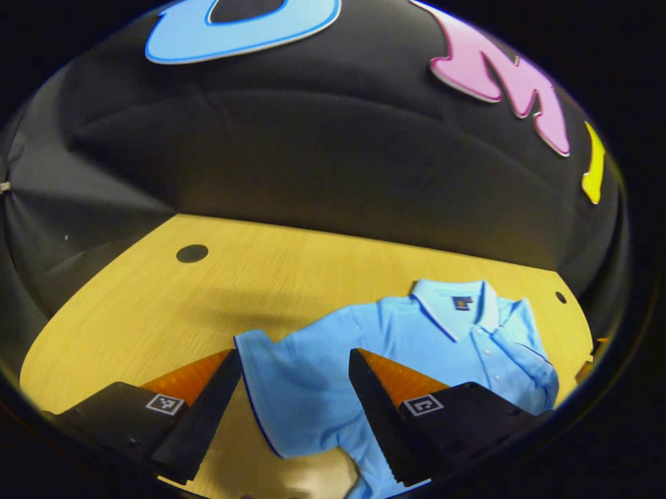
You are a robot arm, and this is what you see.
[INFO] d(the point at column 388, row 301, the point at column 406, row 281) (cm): 6
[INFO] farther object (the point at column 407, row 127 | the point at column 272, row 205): point at column 272, row 205
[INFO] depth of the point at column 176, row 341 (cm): 17
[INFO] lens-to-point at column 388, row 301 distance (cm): 27
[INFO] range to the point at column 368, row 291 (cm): 29
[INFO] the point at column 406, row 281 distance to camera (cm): 32
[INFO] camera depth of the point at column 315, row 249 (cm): 35
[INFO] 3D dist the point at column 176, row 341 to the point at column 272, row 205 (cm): 28
